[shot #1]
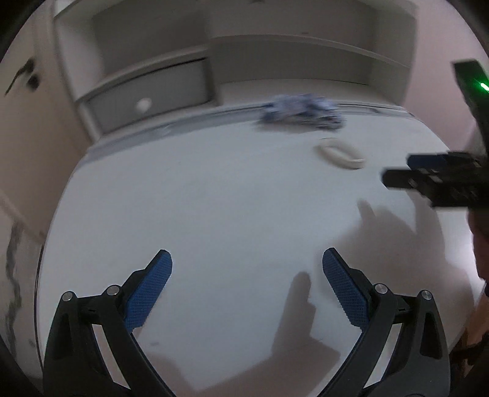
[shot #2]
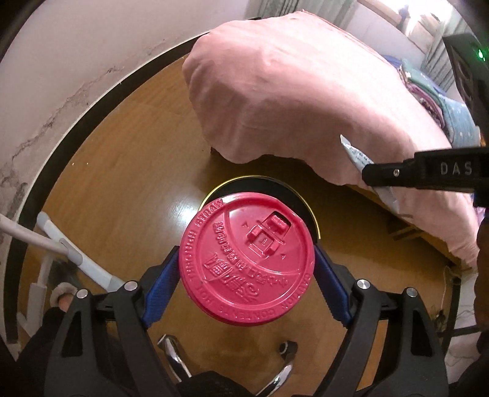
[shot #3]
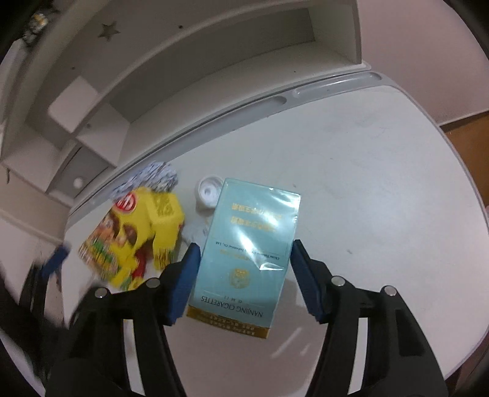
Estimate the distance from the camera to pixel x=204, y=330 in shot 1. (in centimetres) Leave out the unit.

10

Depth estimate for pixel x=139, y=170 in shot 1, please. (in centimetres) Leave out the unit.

21

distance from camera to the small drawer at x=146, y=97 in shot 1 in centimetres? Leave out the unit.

26

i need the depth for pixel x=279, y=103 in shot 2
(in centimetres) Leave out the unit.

29

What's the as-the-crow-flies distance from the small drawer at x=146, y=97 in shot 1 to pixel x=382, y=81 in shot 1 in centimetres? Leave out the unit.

61

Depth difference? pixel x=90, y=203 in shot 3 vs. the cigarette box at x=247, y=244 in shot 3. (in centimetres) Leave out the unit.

19

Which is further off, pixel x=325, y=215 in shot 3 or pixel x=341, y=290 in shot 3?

pixel x=325, y=215 in shot 3

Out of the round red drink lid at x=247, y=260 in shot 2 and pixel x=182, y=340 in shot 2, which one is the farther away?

pixel x=182, y=340 in shot 2

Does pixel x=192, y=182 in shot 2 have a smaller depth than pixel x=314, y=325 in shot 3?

Nope.

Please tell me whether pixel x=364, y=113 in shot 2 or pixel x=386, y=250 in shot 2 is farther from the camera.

pixel x=386, y=250 in shot 2

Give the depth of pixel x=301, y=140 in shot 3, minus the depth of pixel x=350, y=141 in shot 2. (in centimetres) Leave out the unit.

-13

